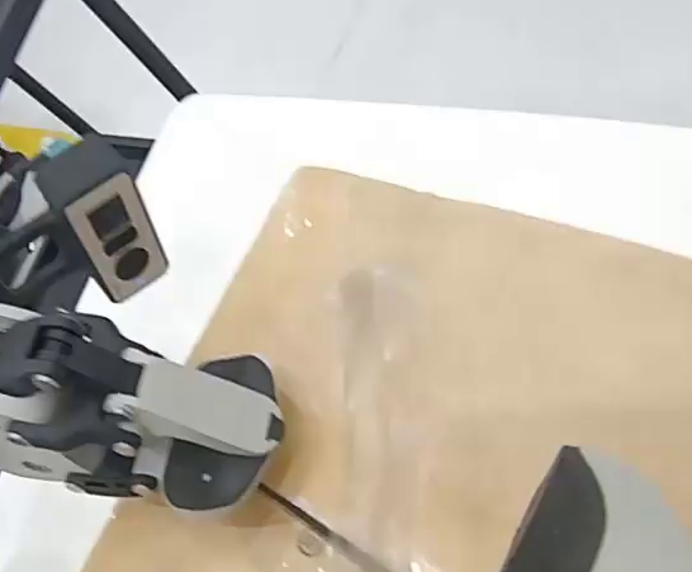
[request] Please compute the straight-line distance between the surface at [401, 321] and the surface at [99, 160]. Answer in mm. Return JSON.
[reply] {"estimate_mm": 135}
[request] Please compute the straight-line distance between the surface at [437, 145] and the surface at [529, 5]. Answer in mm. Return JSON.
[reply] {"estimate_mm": 974}
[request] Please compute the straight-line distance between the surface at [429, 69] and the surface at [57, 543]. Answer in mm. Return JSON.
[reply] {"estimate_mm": 1137}
